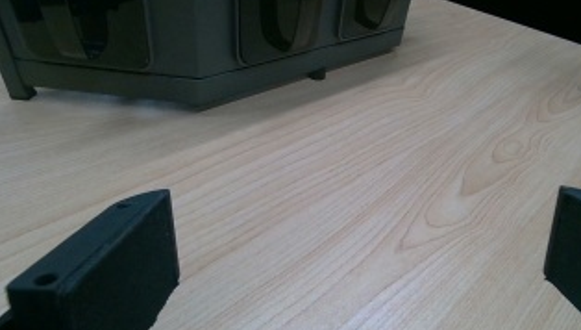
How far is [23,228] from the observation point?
0.211 metres

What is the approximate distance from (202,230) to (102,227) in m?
0.141

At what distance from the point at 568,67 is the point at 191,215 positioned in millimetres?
475

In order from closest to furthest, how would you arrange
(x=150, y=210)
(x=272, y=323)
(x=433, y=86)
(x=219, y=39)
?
(x=150, y=210) < (x=272, y=323) < (x=219, y=39) < (x=433, y=86)

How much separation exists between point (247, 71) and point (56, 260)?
0.277 metres

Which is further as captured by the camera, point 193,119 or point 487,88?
point 487,88

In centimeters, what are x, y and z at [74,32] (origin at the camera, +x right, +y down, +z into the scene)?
(-13.0, -8.0, 25.6)

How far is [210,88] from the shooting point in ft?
1.014

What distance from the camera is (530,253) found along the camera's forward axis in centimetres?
21.5

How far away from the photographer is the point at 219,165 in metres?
0.263

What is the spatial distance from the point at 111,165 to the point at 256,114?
4.47 inches

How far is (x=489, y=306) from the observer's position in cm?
18.4

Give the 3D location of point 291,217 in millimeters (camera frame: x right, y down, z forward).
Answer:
(1, 30, 227)

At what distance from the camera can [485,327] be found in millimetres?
175

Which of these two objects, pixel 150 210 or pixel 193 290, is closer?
pixel 150 210

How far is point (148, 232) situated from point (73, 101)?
0.912ft

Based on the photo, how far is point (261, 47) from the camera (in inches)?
12.76

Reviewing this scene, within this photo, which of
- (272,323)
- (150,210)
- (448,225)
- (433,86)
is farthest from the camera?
(433,86)

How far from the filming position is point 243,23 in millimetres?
301

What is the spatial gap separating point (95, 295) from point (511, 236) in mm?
227

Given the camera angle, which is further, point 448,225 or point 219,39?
point 219,39

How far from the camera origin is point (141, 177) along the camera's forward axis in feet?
0.819

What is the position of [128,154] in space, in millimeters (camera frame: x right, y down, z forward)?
(-104, -6, 267)
